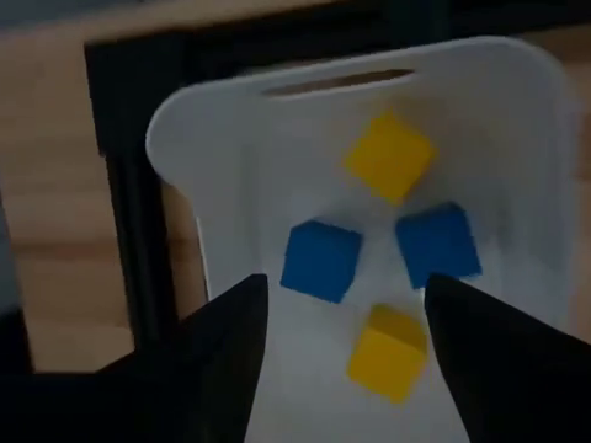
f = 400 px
To fit around the yellow block at (389, 355), the fingers should spread 3 centimetres.
From the viewpoint of this photo, the small blue block at (324, 246) is 19 centimetres away.
